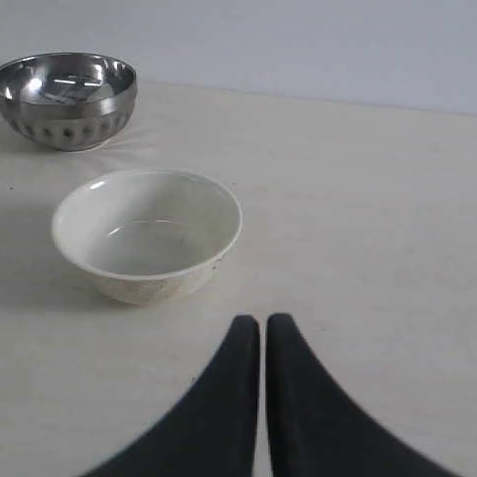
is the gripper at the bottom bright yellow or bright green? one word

black

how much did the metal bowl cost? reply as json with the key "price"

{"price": "can't tell from the photo"}

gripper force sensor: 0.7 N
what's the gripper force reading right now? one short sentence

the gripper force reads 0.7 N.

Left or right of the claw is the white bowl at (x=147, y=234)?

left

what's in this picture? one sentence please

a white bowl and a shiny metal bowl sit on a pale surface, with the dark tips of a gripper in the foreground.

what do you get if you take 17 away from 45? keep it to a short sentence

45 minus 17 is 28.

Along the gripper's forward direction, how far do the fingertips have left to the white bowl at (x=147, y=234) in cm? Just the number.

27.0

